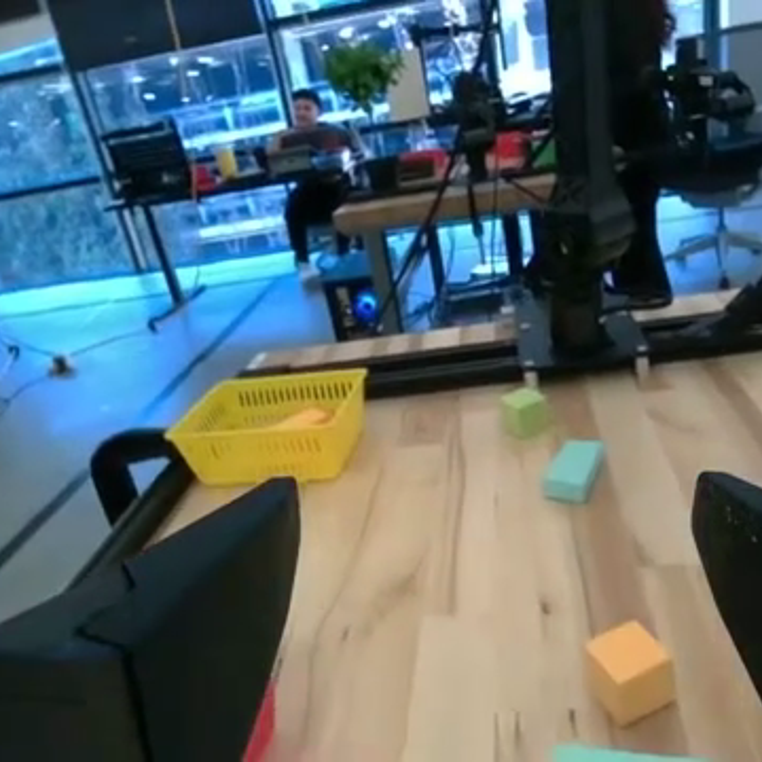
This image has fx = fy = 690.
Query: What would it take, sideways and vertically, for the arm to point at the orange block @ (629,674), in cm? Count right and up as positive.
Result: (+8.0, -17.4)
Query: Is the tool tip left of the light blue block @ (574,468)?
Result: yes
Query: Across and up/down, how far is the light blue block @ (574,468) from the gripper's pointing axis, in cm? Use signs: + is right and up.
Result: (+9.3, -17.3)
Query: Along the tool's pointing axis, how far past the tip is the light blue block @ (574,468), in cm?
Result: 35.7
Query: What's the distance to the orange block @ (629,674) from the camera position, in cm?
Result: 31.2
